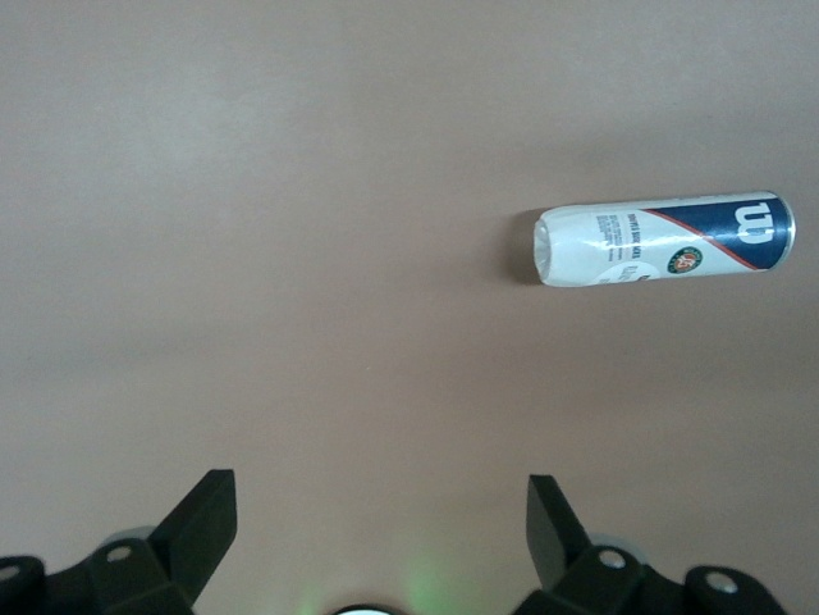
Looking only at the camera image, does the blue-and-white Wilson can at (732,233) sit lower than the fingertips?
No.

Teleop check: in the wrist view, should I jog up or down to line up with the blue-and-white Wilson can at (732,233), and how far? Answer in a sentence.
Aligning the fingers with the blue-and-white Wilson can at (732,233), as seen in the wrist camera, takes a vertical move of 108 millimeters up.

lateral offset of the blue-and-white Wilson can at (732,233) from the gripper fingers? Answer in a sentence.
For the fingers to line up with the blue-and-white Wilson can at (732,233), the hand should shift 288 millimeters to the right.

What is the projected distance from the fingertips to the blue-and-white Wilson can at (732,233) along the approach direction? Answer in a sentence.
The approach depth from the fingertips to the blue-and-white Wilson can at (732,233) is about 275 millimeters.

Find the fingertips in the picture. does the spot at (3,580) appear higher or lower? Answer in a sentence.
In the picture, the spot at (3,580) appears lower than the fingertips.

